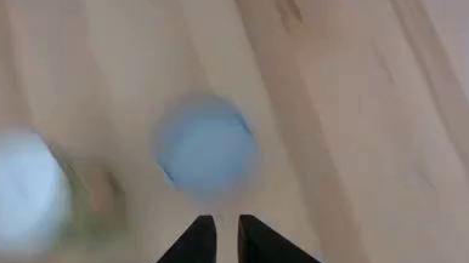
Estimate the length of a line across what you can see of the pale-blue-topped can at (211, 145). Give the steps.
Actual size ≈ 6.2 cm
Opposite edges: (168, 179), (245, 119)
Size in pixels = √((245 − 168)² + (179 − 119)²) = 98 px
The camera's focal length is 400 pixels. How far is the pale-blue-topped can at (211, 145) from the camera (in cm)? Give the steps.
Distance = focal length × actual size ÷ size in pixels = 400 × 6.2 ÷ 98 = 25.3 cm
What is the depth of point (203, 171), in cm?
25.2
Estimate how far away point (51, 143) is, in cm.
32.9
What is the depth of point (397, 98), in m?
0.332
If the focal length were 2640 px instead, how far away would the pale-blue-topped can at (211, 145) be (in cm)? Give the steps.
Distance = focal length × actual size ÷ size in pixels = 2640 × 6.2 ÷ 98 = 167.0 cm
